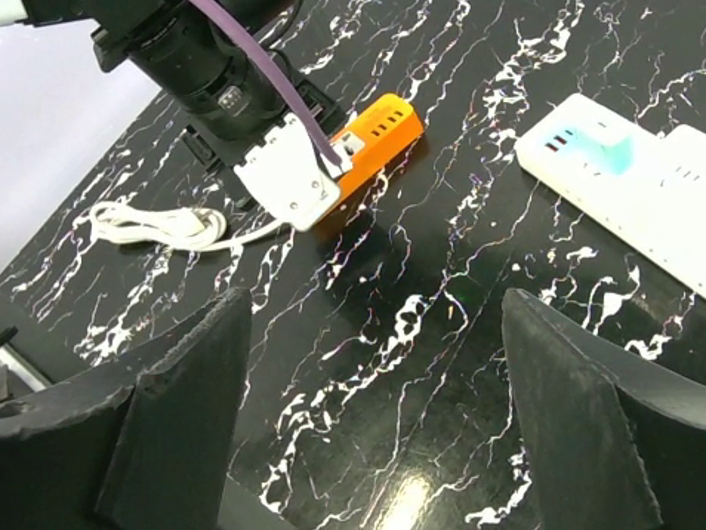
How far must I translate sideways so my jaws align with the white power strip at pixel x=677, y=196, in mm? right: 190 mm
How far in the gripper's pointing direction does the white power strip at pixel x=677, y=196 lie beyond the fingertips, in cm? approximately 17.0 cm
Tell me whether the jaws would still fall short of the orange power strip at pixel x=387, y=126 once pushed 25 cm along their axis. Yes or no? yes
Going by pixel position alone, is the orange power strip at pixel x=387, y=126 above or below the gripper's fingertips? above
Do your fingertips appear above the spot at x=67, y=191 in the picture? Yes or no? no
